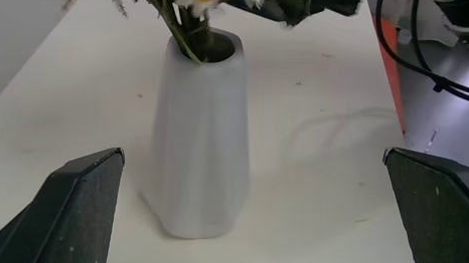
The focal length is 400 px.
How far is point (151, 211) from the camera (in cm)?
29.7
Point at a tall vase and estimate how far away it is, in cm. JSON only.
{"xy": [200, 129], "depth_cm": 21.8}
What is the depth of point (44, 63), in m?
0.417
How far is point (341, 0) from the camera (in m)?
0.203
